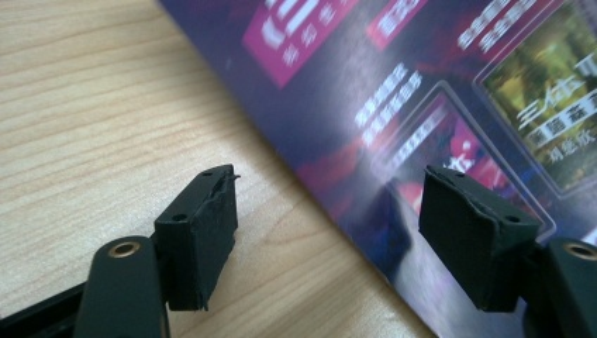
Tell me how far into the scene pixel x=95, y=213 sits, measured from the camera. Around 100 mm.
How far is pixel x=463, y=161 away from pixel x=459, y=65? Around 33 mm.
Guess how far pixel x=396, y=233 is from the lens. Around 112 mm.
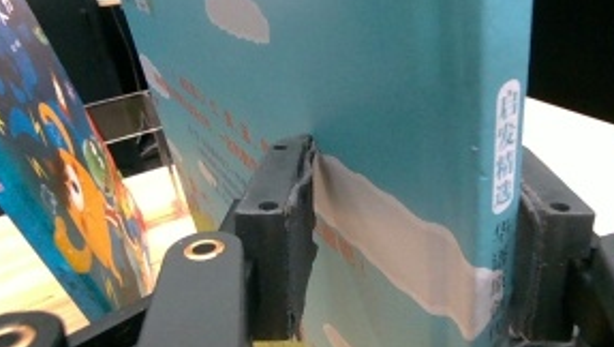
Tell me how far into the scene pixel x=26, y=9 sits, measured from the camera. Around 360 mm.
How far is pixel x=105, y=236 away from pixel x=512, y=174? Around 303 mm.
Guess how far pixel x=512, y=174 is from the lens. Around 71 mm.
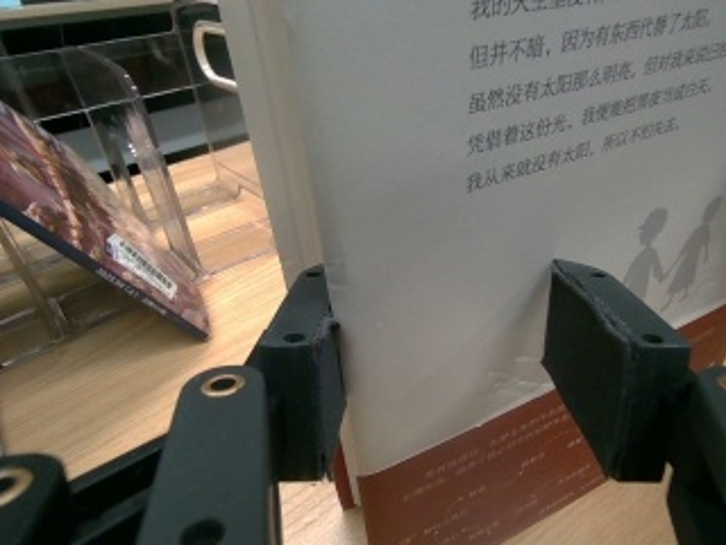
Tell me how far into the scene pixel x=722, y=35 sits, measured from the camera. Around 80 mm.
How far is pixel x=80, y=518 away from pixel x=699, y=330? Around 162 mm.
Guess how far pixel x=162, y=87 is from the lens. Around 378 mm.
